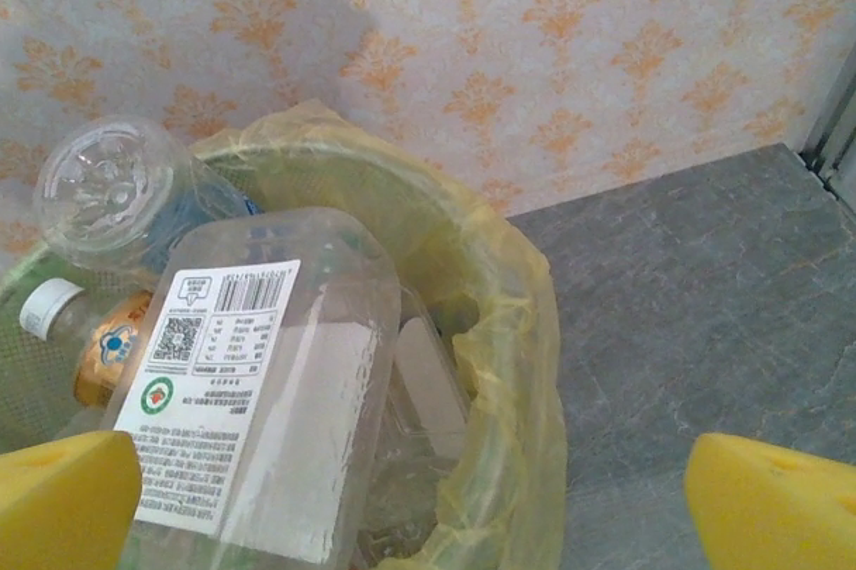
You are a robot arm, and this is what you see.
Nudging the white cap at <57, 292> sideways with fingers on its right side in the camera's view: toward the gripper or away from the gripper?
away from the gripper
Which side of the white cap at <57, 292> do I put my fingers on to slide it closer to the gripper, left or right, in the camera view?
left
